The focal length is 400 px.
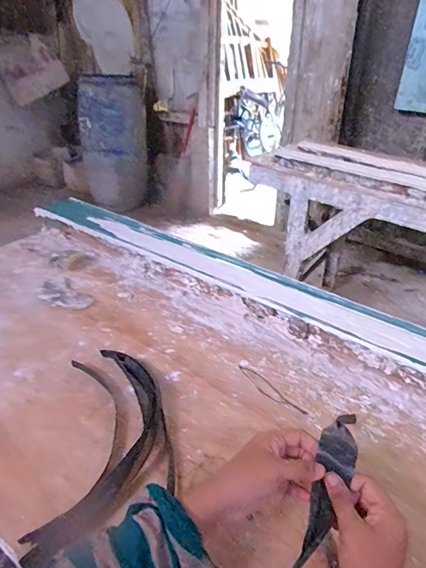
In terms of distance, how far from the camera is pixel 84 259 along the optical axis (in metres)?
0.919

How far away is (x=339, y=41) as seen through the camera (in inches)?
78.58

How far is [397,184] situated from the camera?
1.352 meters

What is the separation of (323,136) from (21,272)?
73.08 inches

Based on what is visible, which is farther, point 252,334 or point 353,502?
point 252,334

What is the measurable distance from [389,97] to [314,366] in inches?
88.98

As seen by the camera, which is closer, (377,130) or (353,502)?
(353,502)

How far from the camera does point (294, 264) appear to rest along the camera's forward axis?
169.1 centimetres

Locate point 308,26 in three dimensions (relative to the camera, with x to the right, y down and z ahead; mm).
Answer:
(507, -1360, 2123)

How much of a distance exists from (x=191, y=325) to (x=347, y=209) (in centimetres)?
97.2

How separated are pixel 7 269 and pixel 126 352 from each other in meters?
0.389

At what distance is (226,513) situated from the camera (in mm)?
390

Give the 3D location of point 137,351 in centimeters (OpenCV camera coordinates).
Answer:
(-12.5, 11.3, 67.2)

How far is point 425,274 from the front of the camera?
8.156ft

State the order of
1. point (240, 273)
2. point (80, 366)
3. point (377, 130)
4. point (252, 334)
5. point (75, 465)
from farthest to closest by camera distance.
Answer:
point (377, 130)
point (240, 273)
point (252, 334)
point (80, 366)
point (75, 465)

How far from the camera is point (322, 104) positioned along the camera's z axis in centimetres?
221.9

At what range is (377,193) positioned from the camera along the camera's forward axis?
1402 millimetres

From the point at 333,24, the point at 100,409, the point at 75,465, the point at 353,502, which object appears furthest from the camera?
the point at 333,24

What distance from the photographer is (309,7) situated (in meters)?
2.064

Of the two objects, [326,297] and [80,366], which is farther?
[326,297]

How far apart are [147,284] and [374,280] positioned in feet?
7.076

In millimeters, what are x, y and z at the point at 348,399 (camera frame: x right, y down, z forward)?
(200, 170, 583)

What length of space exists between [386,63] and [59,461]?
257.2 cm
